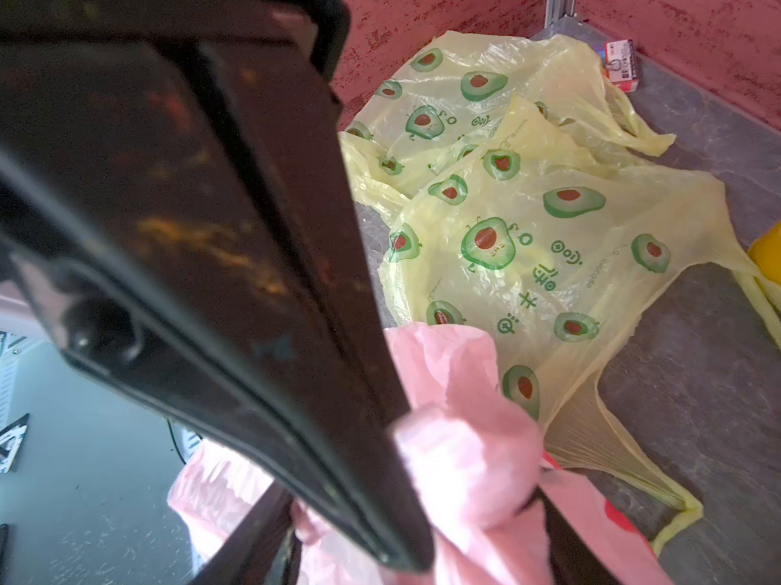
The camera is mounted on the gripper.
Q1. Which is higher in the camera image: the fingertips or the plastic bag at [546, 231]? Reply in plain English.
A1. In the camera image, the plastic bag at [546, 231] appears higher than the fingertips.

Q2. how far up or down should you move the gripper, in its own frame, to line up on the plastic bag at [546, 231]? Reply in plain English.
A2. Move the gripper 31 millimetres down.

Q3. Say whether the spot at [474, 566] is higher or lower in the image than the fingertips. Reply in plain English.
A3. The spot at [474, 566] is lower in the image.

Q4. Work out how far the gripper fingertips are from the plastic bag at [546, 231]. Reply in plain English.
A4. Close to 364 millimetres.

